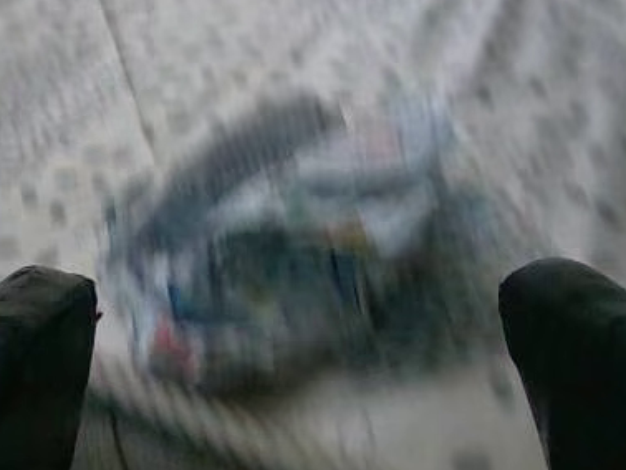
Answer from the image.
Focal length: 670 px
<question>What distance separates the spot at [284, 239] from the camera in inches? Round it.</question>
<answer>Approximately 6 inches</answer>
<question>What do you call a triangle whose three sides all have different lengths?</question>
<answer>A scalene triangle</answer>
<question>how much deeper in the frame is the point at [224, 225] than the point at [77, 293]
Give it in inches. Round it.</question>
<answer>Approximately 2 inches</answer>
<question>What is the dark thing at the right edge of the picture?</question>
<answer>A gripper finger</answer>
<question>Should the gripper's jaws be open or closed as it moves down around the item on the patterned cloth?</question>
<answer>Open</answer>
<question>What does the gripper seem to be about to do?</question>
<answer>Pick up the blurry item</answer>
